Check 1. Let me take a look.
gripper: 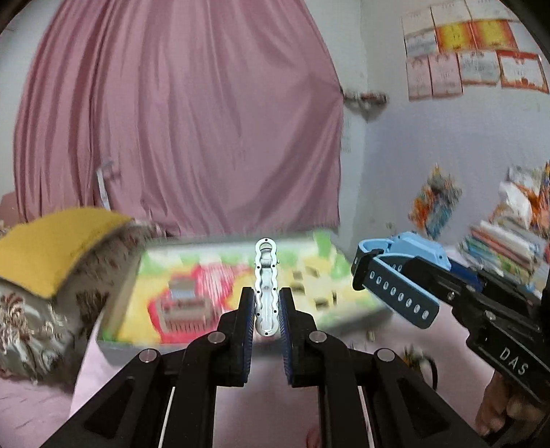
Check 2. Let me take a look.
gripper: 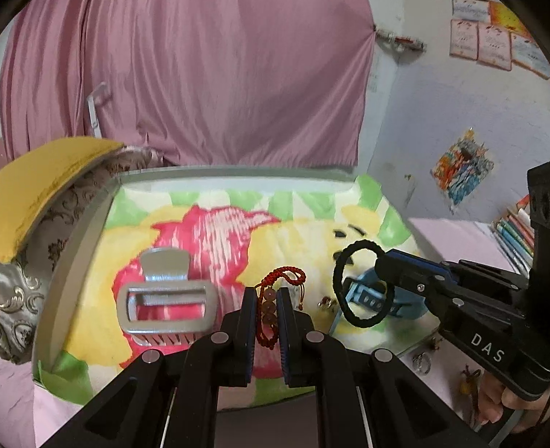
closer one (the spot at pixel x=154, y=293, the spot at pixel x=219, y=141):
the spot at pixel x=154, y=293
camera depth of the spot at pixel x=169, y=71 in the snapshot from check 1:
99.2 centimeters
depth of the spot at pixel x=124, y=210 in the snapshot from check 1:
117.3 centimeters
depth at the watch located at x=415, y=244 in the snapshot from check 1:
12.9 centimeters
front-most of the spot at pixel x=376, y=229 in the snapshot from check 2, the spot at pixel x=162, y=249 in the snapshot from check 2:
the spot at pixel x=162, y=249 in the snapshot from check 2
